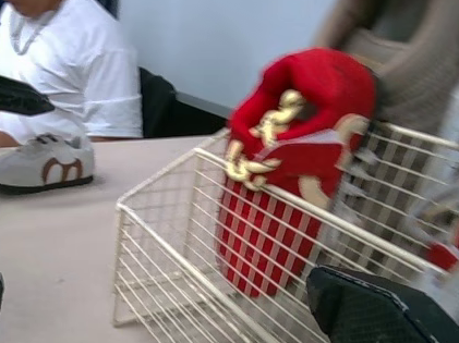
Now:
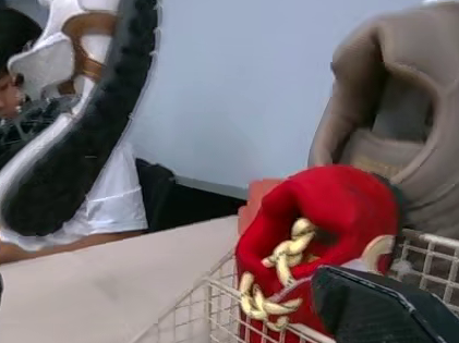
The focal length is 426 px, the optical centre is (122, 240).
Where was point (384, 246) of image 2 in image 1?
[357, 126]
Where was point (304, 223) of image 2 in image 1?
[293, 95]
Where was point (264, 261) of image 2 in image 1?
[253, 132]
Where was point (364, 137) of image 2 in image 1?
[363, 36]
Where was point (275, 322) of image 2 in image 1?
[253, 182]
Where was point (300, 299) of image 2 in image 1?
[280, 160]
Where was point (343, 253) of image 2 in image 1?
[321, 123]
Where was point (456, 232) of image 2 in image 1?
[421, 126]
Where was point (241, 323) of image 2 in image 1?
[223, 190]
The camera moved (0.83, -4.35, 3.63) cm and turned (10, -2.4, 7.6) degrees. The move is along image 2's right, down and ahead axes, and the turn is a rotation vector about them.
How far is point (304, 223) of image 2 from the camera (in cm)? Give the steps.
In image 1: (293, 95)
Lens distortion: small
Corrected for the turn = (293, 95) rotated by (-10, 2.4, -7.6) degrees = (290, 151)
Shift in y = 151 - 223 = -72 px
Pixels from centre = 151 - 240 = -89 px
Depth = (focal length * move down - pixels from centre * move ahead) / shift = (426 * (-4.35) - (-89) * 3.63) / (-72) = (-1853.1 - (-323.07)) / (-72) = -1530.03 / (-72) = 21.3 cm
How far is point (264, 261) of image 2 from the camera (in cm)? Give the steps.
In image 1: (253, 132)
Lens distortion: small
Corrected for the turn = (253, 132) rotated by (-10, 2.4, -7.6) degrees = (258, 190)
Shift in y = 190 - 261 = -71 px
Pixels from centre = 190 - 240 = -50 px
Depth = (focal length * move down - pixels from centre * move ahead) / shift = (426 * (-4.35) - (-50) * 3.63) / (-71) = (-1853.1 - (-181.5)) / (-71) = -1671.6 / (-71) = 23.5 cm
